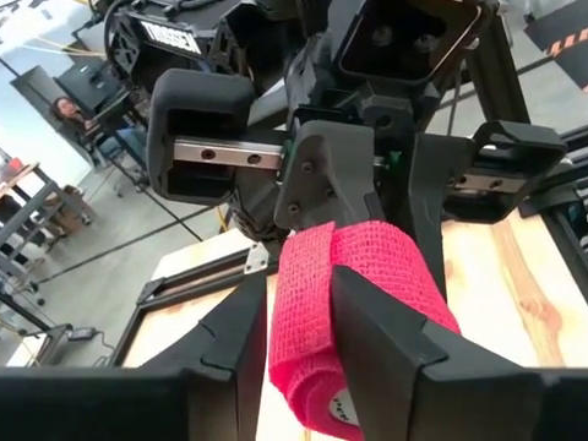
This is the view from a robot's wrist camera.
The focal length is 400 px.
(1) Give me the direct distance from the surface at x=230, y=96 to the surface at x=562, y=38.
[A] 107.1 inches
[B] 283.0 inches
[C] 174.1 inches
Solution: [A] 107.1 inches
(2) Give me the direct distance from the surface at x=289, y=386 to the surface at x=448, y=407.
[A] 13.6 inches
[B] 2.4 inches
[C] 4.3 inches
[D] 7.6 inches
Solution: [B] 2.4 inches
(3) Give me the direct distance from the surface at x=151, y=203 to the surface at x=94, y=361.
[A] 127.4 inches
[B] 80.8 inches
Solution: [B] 80.8 inches
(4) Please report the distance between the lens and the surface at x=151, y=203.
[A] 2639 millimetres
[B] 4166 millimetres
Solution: [B] 4166 millimetres
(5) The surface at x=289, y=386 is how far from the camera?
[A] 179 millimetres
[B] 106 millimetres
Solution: [B] 106 millimetres
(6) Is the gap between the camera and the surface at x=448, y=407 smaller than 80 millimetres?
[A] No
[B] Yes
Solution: [B] Yes
